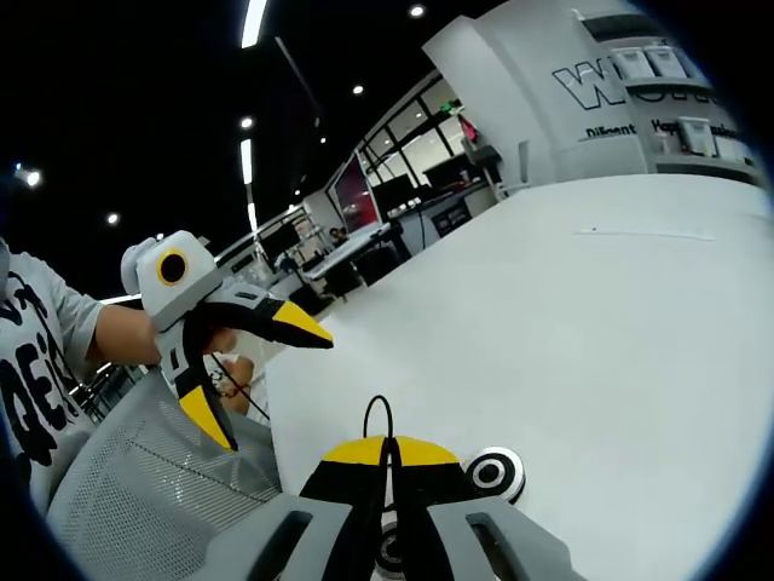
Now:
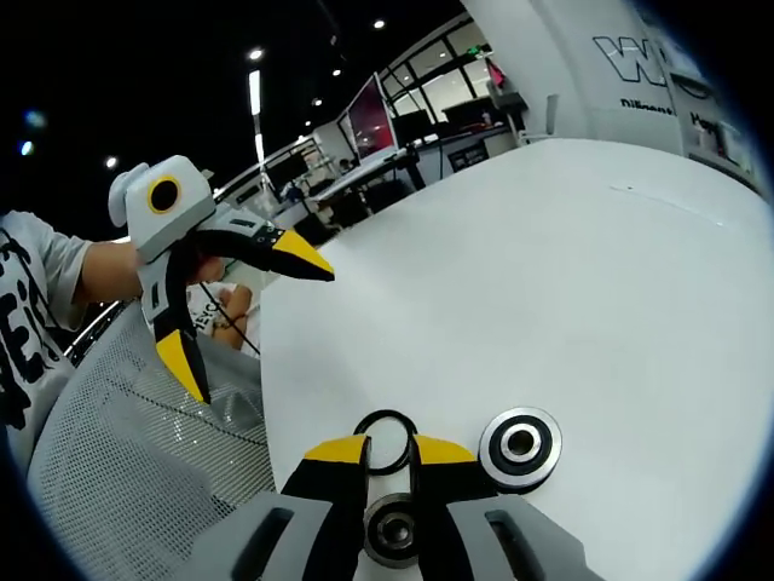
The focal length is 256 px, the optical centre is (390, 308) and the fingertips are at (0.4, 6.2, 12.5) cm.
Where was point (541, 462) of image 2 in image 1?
[507, 487]
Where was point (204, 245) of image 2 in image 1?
[214, 317]
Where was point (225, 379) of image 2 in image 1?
[238, 439]
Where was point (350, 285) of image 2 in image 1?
[349, 355]
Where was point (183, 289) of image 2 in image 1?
[200, 353]
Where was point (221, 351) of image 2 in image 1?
[232, 413]
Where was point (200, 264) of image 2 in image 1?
[212, 333]
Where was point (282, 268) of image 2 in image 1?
[284, 337]
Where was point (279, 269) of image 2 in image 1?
[282, 338]
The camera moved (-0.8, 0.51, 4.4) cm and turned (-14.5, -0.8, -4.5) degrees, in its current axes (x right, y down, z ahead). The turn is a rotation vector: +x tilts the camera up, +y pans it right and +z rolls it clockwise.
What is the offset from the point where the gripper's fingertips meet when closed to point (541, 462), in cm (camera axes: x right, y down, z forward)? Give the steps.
In image 1: (507, 487)
Lens distortion: too large to triangulate
Depth ≈ 8.6 cm
Right of the camera ≈ 6.9 cm
Down from the camera ≈ 7.0 cm
Offset = (right, down, depth) - fingertips = (6.9, 7.0, 8.6) - (0.4, 6.2, 12.5) = (6.5, 0.8, -3.9) cm
Between the fingers? no
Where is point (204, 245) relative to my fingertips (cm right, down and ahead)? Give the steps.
In image 1: (214, 317)
Lens distortion: too large to triangulate
Depth ≈ 16.6 cm
Right of the camera ≈ -15.3 cm
Down from the camera ≈ -5.2 cm
Offset = (right, down, depth) - fingertips = (-15.3, -5.2, 16.6) - (0.4, 6.2, 12.5) = (-15.7, -11.4, 4.1) cm
Between the fingers? no
